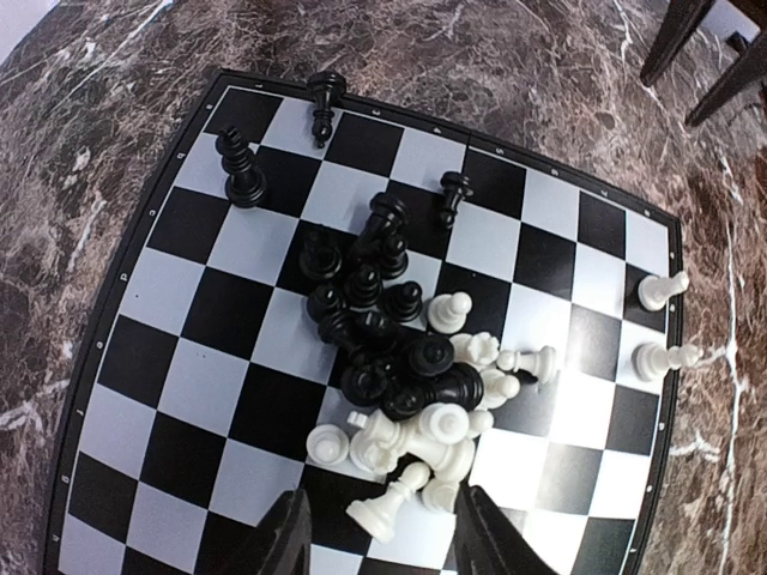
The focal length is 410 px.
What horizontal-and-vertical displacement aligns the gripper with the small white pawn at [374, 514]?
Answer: left: 0.002m, down: 0.039m
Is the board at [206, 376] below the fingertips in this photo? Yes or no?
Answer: no
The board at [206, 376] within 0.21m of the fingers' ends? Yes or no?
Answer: yes
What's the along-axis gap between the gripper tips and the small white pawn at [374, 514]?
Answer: 0.025m
